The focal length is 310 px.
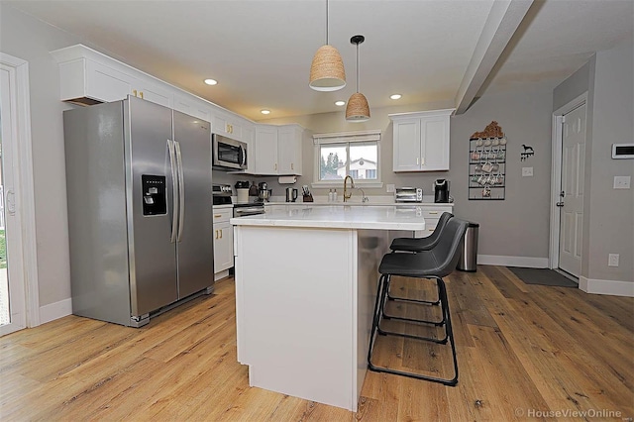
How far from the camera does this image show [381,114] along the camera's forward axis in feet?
16.5

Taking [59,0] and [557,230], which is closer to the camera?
[59,0]

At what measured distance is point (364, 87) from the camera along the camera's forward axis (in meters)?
4.10

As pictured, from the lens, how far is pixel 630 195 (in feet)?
10.3

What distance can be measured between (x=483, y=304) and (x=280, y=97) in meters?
3.68

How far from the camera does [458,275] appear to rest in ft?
13.2

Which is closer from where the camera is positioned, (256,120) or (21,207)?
(21,207)

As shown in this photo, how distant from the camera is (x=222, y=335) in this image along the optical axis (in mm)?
2307

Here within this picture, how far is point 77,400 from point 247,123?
13.3ft

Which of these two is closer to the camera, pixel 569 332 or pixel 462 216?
pixel 569 332

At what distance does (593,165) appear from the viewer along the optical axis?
3260 millimetres

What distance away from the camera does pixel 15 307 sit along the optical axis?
240cm

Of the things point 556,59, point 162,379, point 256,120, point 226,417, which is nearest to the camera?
point 226,417

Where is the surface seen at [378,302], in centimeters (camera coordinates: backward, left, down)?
(-201, -40, 60)

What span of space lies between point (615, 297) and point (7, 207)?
5514 millimetres

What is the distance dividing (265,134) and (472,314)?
3.98m

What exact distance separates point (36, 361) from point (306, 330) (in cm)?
179

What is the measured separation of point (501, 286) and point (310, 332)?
289cm

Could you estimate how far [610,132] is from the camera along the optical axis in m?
3.18

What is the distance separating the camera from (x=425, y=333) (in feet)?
7.67

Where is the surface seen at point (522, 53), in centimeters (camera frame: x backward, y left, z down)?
(-320, -213, -163)

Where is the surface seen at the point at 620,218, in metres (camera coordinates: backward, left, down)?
(-3.19, -3.14, 0.08)

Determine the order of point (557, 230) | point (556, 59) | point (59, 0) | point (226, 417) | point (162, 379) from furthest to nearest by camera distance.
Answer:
1. point (557, 230)
2. point (556, 59)
3. point (59, 0)
4. point (162, 379)
5. point (226, 417)
